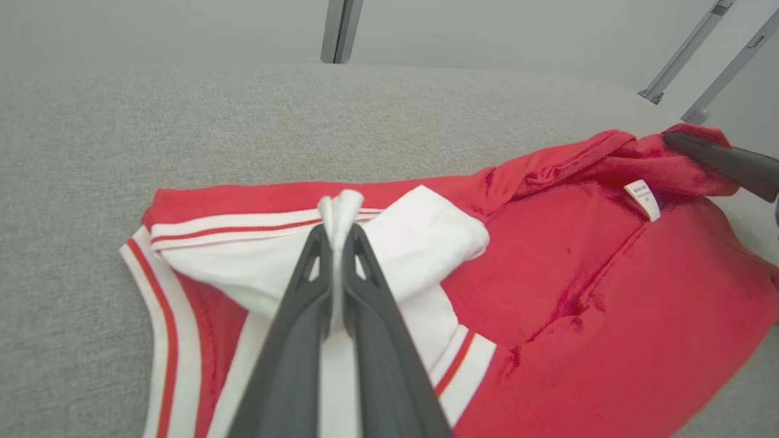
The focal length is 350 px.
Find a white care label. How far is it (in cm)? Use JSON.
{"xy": [638, 191], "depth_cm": 25.7}
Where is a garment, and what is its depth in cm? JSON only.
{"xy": [625, 305], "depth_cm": 19.3}
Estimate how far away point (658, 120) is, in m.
0.451
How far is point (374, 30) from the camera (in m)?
0.673
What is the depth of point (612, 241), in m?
0.232
